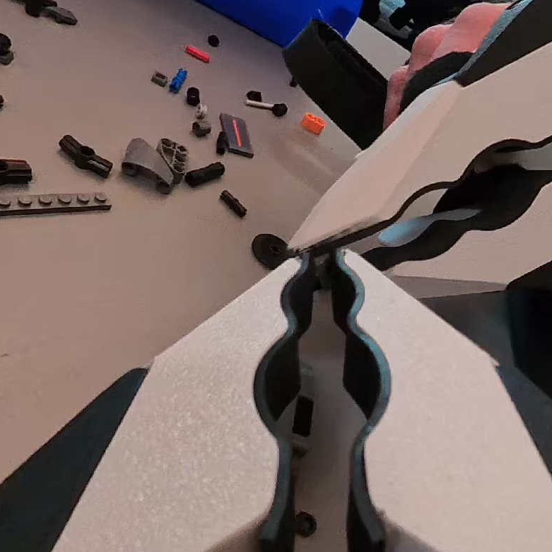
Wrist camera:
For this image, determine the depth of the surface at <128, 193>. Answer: around 0.283 m
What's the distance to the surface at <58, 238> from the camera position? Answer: around 0.247 m
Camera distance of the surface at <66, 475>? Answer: around 0.077 m
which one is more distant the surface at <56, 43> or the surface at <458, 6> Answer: the surface at <458, 6>
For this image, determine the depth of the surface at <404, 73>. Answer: around 0.245 m
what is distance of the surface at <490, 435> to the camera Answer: around 0.078 m
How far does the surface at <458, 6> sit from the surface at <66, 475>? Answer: around 2.091 m
